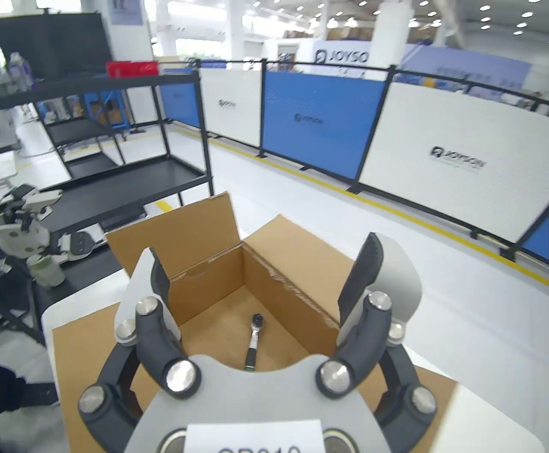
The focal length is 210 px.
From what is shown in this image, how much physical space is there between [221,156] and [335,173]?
1562 millimetres

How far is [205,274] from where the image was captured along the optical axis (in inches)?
17.05

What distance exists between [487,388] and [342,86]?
243.7 centimetres

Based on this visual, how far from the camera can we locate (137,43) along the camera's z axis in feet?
7.29

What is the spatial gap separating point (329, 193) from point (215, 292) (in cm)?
195.5

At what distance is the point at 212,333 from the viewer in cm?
45.9

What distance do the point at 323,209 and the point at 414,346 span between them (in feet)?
4.08

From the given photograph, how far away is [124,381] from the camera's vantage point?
0.226 ft

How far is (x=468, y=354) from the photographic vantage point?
101.2cm

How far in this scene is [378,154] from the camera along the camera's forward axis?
210.3 centimetres

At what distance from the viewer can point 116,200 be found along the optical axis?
2.099 ft

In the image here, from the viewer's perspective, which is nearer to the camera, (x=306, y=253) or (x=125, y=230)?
(x=125, y=230)

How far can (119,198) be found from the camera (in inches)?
25.52

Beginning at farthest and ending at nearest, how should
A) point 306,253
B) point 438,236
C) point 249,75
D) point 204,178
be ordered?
1. point 249,75
2. point 438,236
3. point 204,178
4. point 306,253

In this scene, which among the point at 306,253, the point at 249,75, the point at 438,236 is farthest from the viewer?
the point at 249,75

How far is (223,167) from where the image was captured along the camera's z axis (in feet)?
8.64

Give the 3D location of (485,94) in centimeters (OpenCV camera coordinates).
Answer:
(164.4, -100.8, 141.0)

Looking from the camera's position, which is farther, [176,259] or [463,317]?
[463,317]

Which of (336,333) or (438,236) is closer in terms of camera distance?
(336,333)

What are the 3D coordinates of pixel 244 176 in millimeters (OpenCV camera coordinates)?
(-305, -558, 2439)

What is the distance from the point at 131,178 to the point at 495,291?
2.21 m

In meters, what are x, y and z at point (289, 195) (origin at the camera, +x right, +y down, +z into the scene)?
(0.197, -0.296, 2.157)

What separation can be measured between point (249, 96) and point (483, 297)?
300.9cm
